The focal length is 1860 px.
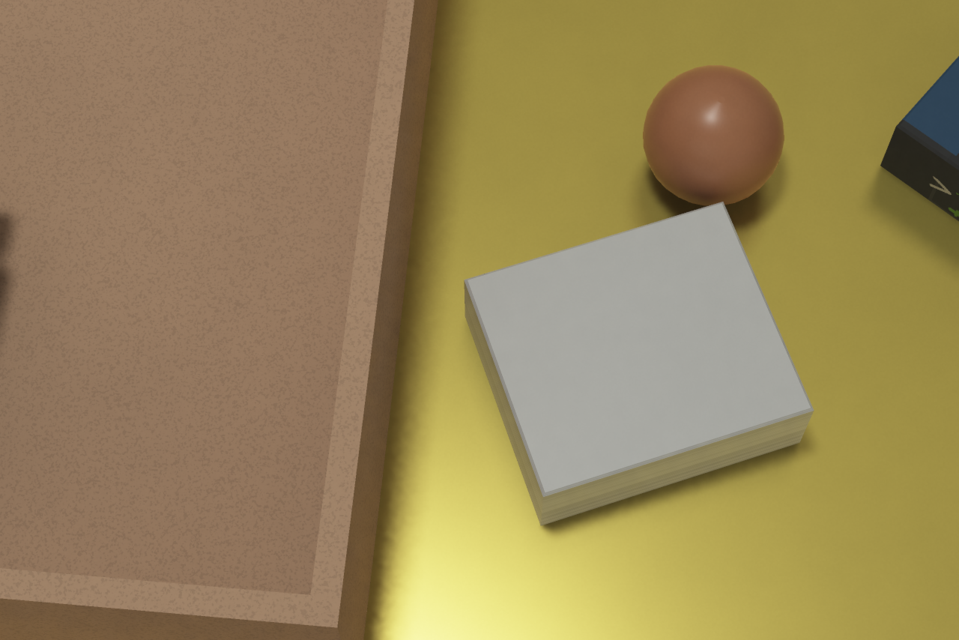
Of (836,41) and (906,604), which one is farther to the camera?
(836,41)

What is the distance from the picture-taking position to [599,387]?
0.527m

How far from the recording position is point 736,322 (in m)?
0.535

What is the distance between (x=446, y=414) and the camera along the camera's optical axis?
55.3cm

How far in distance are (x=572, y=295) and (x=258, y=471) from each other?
0.105 meters

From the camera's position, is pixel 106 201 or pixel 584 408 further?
pixel 106 201

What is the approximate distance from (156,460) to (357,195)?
10.4cm

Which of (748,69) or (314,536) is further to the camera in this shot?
(748,69)

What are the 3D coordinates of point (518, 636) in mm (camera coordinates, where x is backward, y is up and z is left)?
(-526, -90, -11)

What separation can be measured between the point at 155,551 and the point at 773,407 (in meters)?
0.181

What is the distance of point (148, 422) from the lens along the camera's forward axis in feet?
1.802

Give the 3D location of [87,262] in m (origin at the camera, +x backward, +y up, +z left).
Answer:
(-0.571, 0.018, 0.120)

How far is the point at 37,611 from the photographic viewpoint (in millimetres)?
462

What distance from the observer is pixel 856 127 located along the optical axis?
593 millimetres

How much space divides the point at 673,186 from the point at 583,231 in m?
0.034

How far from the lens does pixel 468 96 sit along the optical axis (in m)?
0.598

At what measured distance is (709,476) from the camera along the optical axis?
54.5 cm
